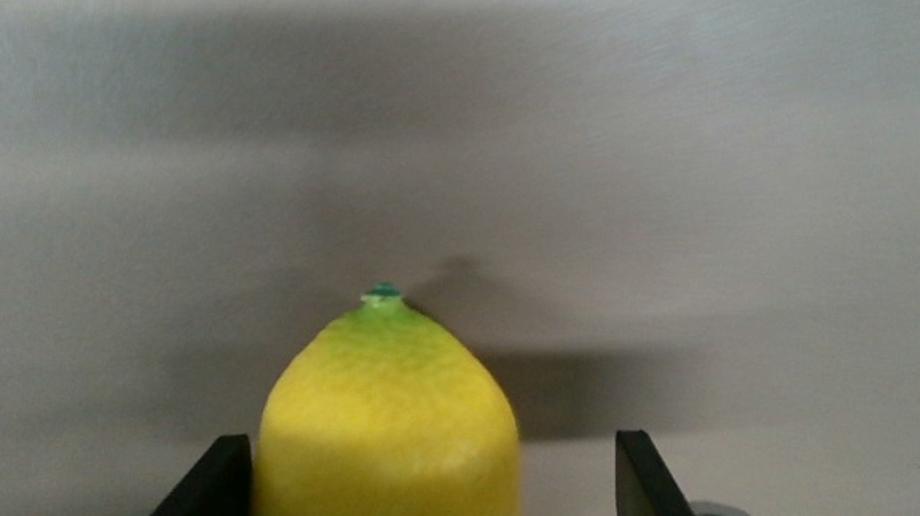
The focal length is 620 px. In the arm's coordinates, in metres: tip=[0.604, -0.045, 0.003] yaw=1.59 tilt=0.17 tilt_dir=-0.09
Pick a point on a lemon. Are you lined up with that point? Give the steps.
Lemon: pixel (388, 443)
Spot straight below the gripper: (435, 431)
Gap right in the image ~ -0.004 m
Gap up in the image ~ 0.029 m
Image right, in the arm's axes = (cos(yaw), sin(yaw)) = (cos(1.59), sin(1.59)) = (-0.019, 1.000)
Image up, in the arm's axes = (-sin(yaw), cos(yaw)) = (-1.000, -0.019)
Move = gap right * image right + gap up * image up = -0.004 * (-0.019, 1.000) + 0.029 * (-1.000, -0.019) = (-0.029, -0.005) m
New position = tip + move = (0.604, -0.045) + (-0.029, -0.005) = (0.575, -0.050) m
Distance to move = sqrt((-0.029)**2 + (-0.005)**2) = 0.029 m
Lined up (within 0.02 m)? 0.029 >= 0.02, so no
